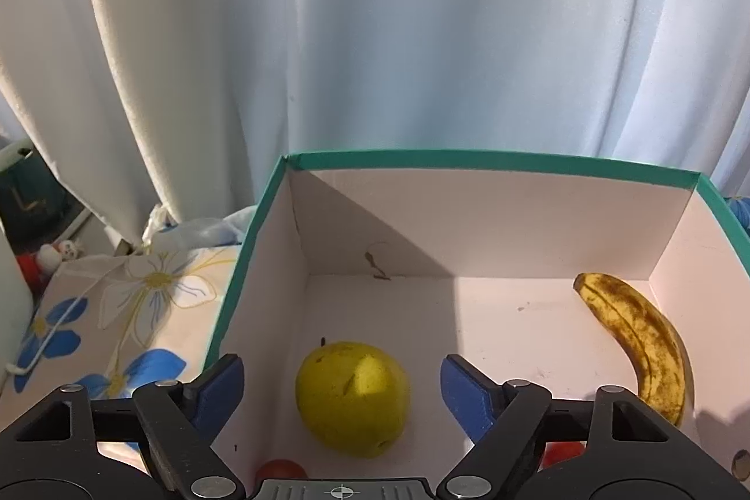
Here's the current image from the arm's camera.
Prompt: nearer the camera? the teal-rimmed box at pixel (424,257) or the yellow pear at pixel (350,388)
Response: Should be the yellow pear.

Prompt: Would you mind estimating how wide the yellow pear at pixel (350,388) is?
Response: Just about 2.3 in.

